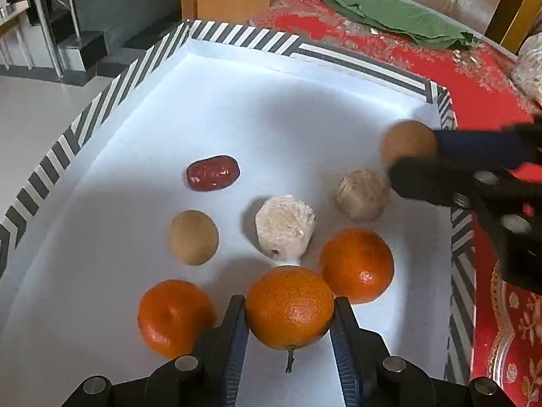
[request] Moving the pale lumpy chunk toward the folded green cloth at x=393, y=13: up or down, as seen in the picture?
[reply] up
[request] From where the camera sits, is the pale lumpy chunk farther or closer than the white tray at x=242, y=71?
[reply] closer
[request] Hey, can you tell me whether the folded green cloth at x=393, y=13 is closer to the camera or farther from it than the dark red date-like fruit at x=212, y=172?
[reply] farther
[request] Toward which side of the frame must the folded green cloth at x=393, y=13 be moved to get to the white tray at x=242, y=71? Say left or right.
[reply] left
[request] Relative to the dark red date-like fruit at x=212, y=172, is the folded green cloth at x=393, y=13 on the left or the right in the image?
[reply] right
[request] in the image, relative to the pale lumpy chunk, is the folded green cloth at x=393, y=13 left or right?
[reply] right
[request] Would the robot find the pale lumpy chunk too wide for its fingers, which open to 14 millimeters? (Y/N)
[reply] Y.
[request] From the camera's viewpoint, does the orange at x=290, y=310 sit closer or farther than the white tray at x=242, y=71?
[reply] closer
